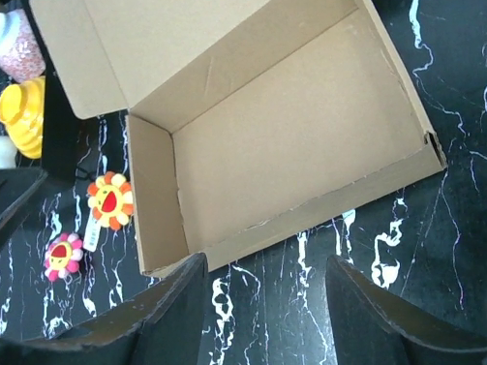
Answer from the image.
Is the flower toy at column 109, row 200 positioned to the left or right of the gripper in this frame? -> left
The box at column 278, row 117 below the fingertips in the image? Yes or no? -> no
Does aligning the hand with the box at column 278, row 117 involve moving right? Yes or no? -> yes
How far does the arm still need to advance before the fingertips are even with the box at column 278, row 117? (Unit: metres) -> 0.237 m
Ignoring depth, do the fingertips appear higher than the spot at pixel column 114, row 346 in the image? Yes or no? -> yes
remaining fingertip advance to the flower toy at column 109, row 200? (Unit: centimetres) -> 23.2 cm
